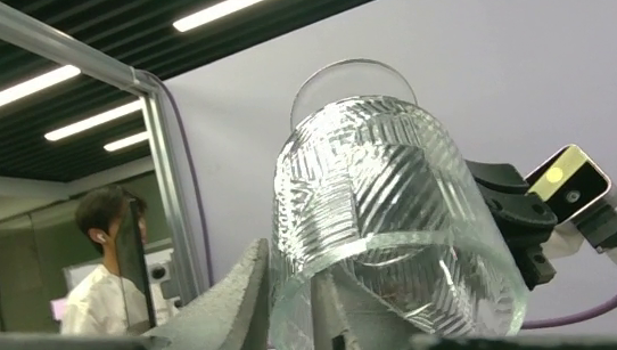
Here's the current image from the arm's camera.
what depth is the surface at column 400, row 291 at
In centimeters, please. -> 14.4 centimeters.
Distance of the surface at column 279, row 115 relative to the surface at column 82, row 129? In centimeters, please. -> 376.1 centimeters.
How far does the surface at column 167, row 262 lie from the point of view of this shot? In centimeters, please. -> 86.1 centimeters.
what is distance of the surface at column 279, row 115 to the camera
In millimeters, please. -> 862 millimeters.
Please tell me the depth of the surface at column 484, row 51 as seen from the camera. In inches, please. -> 30.9 inches.
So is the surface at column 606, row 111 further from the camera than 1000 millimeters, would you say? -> No.
